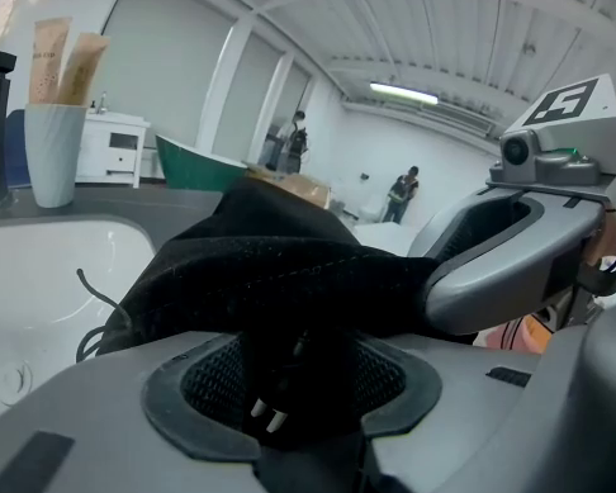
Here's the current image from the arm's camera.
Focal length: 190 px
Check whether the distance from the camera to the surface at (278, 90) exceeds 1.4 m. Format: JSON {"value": true}
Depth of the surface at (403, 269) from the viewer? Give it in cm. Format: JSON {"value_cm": 7.1}
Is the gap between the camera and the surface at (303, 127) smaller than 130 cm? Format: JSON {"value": false}
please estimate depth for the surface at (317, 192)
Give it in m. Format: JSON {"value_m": 2.606}
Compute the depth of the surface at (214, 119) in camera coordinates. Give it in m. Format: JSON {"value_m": 2.264}
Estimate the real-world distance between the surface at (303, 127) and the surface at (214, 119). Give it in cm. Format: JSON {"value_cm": 157.7}
